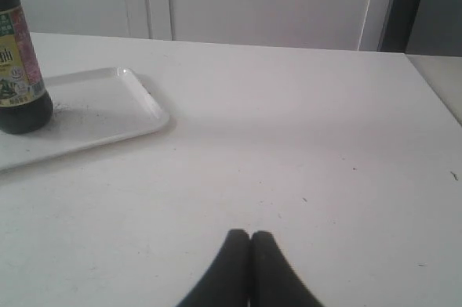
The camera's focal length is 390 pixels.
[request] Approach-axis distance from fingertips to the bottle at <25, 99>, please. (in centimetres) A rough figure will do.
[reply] ~32 cm
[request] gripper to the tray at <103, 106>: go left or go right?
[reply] left
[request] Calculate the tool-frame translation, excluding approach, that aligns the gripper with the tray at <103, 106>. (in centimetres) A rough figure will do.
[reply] left: 18 cm and down: 4 cm
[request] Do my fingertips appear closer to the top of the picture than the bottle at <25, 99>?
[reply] no
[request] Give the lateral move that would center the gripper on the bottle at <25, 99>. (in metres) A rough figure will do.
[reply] left: 0.24 m
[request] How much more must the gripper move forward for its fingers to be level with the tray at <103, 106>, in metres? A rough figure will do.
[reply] ~0.39 m
